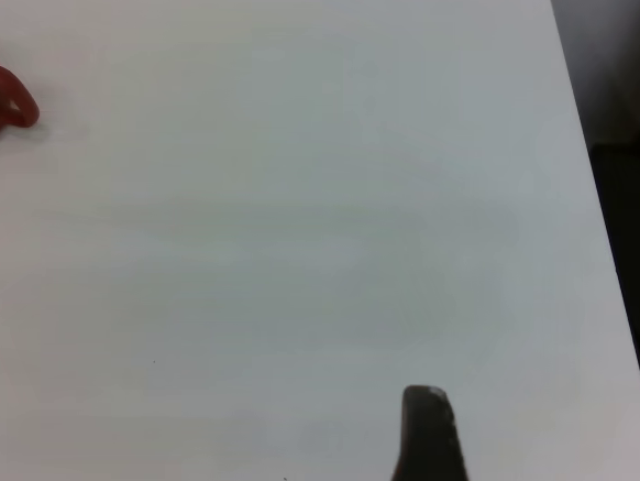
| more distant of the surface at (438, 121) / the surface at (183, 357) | The surface at (438, 121). |
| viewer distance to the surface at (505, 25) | 649 millimetres. |
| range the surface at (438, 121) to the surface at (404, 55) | 82 millimetres. |
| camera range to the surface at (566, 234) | 535 millimetres. |
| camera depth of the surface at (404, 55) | 629 millimetres. |
